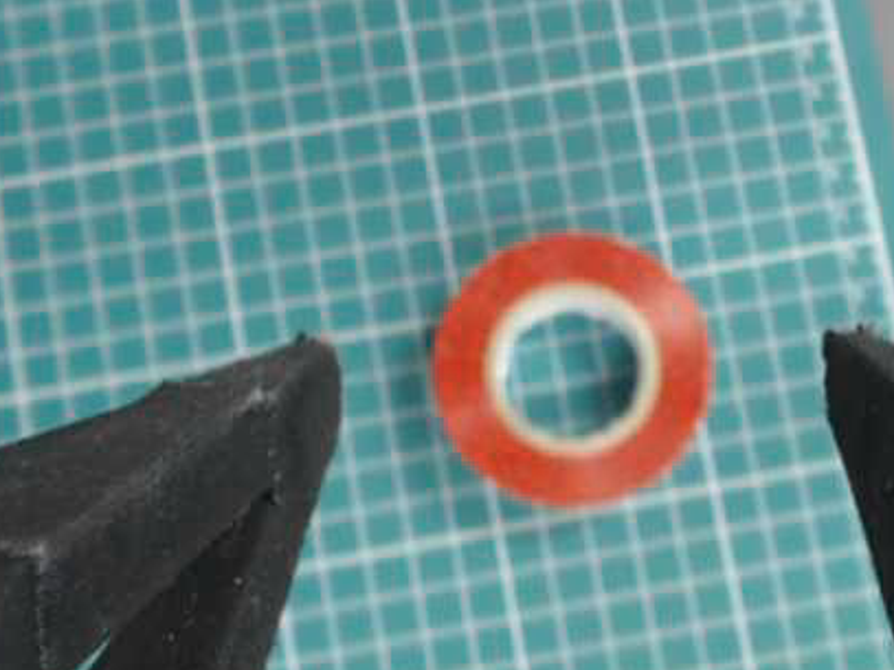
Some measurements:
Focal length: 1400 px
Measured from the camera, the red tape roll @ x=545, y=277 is 30.9 centimetres away.
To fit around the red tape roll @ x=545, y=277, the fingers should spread 6.0 centimetres.
